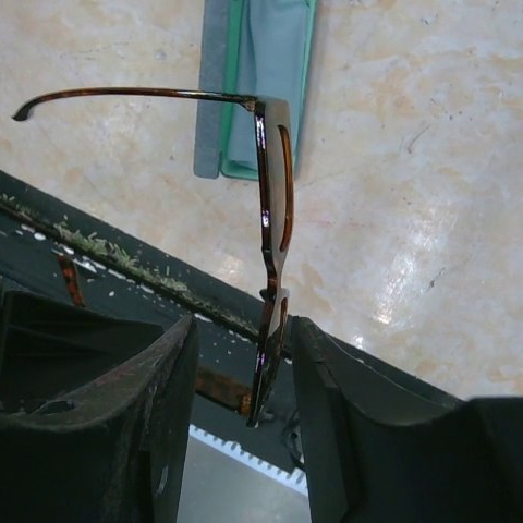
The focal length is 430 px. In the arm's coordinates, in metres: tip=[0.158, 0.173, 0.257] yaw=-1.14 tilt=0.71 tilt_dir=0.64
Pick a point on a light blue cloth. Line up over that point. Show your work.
Light blue cloth: at (275, 24)
Going straight down, the gripper lands at: (259, 301)
Gap right in the image: about -0.021 m (measured parallel to the ground, though from here the point appears right of the landing spot)
Gap up in the image: about 0.179 m
Image right, in the arm's axes = (cos(yaw), sin(yaw)) = (cos(-1.14), sin(-1.14)) = (0.418, -0.909)
Image up, in the arm's axes = (-sin(yaw), cos(yaw)) = (0.909, 0.418)
Move = gap right * image right + gap up * image up = -0.021 * (0.418, -0.909) + 0.179 * (0.909, 0.418) = (0.154, 0.094) m
New position = tip + move = (0.158, 0.173) + (0.154, 0.094) = (0.312, 0.267) m
Distance to move = sqrt(0.154^2 + 0.094^2) = 0.180 m
Lined up to begin with (within 0.02 m)? 0.180 >= 0.02, so no
